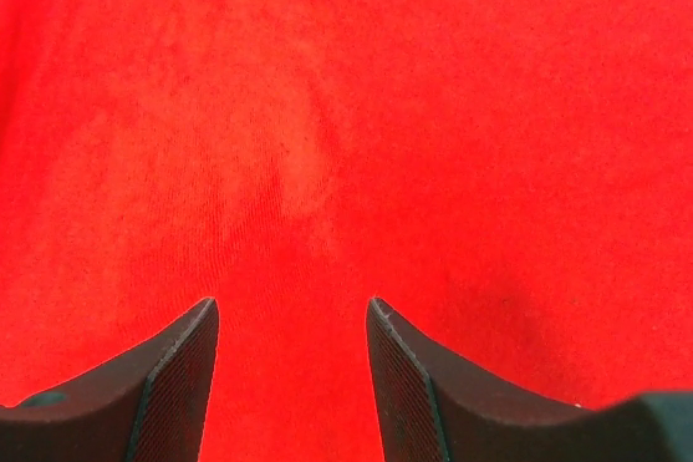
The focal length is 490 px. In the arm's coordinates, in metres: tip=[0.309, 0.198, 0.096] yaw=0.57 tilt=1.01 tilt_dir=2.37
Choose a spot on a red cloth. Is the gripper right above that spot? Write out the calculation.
Red cloth: pixel (293, 132)
Where the gripper would land: (351, 305)
Offset right in the image ≈ -0.028 m
Offset up in the image ≈ 0.084 m
Image right, in the arm's axes = (cos(yaw), sin(yaw)) = (cos(0.57), sin(0.57)) = (0.842, 0.540)
Image up, in the arm's axes = (-sin(yaw), cos(yaw)) = (-0.540, 0.842)
Move = offset right × image right + offset up × image up = -0.028 × (0.842, 0.540) + 0.084 × (-0.540, 0.842) = (-0.069, 0.056) m
Goal = tip + move = (0.309, 0.198) + (-0.069, 0.056) = (0.240, 0.254) m
Length of the move = √((-0.069)² + 0.056²) = 0.089 m
Lined up (within 0.02 m)? 0.089 ≥ 0.02, so no
